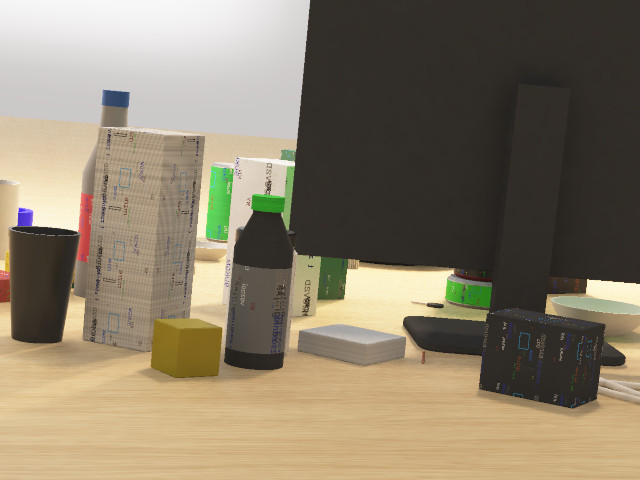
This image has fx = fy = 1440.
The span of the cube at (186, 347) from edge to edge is 0.06 m.
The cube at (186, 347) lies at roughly 1.23 m from the camera.
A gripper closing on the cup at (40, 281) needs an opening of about 0.06 m.
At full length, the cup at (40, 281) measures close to 0.11 m.
